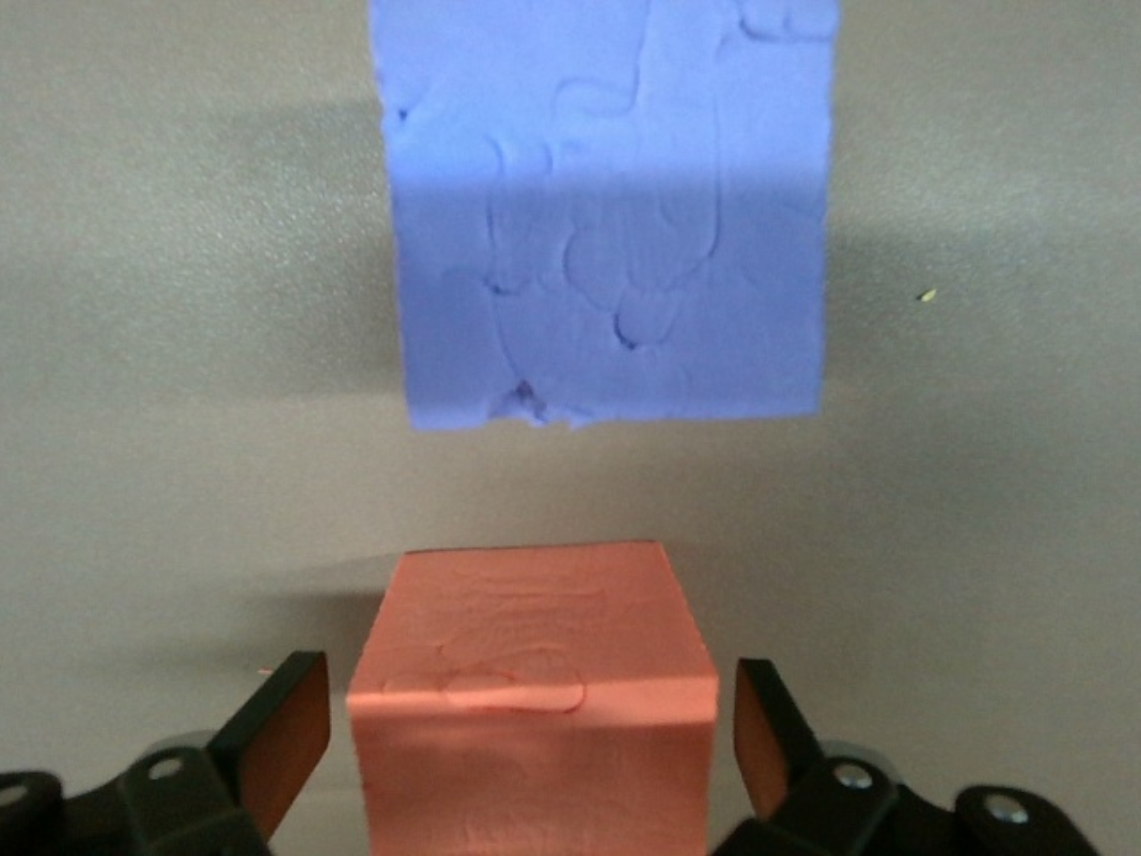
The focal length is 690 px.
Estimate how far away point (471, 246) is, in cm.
9.5
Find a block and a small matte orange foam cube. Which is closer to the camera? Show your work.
Block: pixel (608, 168), depth: about 9.4 cm
Small matte orange foam cube: pixel (532, 694), depth: about 11.5 cm
Depths: 9.4 < 11.5
Answer: block
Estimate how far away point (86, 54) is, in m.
0.137
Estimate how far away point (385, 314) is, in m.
0.153
